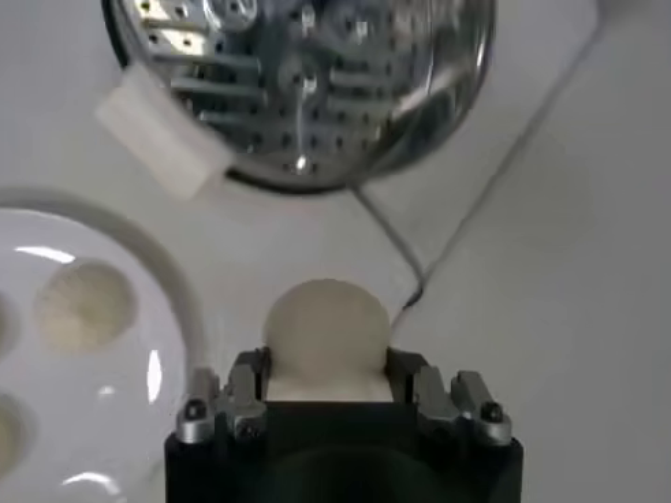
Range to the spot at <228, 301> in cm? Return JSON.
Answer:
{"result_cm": 50.6}
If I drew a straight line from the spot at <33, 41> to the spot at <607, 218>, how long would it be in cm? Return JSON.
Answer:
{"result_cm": 78.5}
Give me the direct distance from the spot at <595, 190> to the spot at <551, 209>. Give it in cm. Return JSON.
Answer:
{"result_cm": 7.7}
